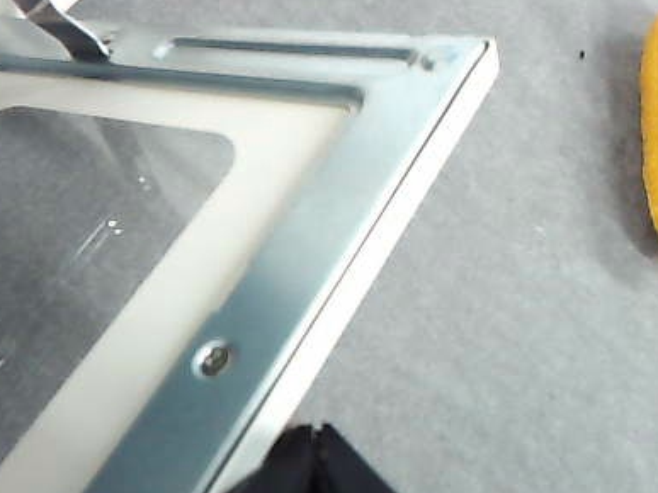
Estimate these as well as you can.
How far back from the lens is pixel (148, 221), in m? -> 0.257 meters
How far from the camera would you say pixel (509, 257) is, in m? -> 0.317 meters
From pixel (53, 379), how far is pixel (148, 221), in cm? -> 6.0 centimeters
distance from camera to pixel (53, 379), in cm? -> 24.2 centimeters
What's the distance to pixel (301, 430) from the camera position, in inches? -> 4.9 inches
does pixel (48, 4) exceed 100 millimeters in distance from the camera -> Yes
